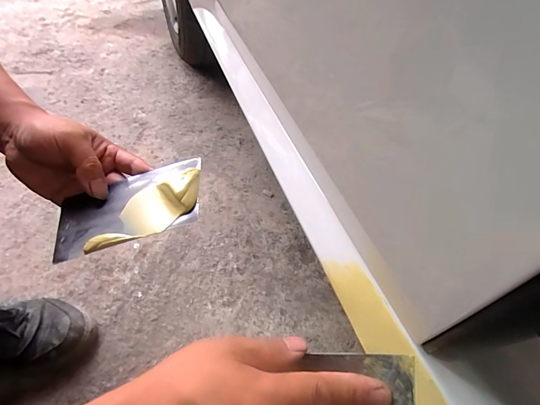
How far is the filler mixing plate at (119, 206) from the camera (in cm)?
29.0
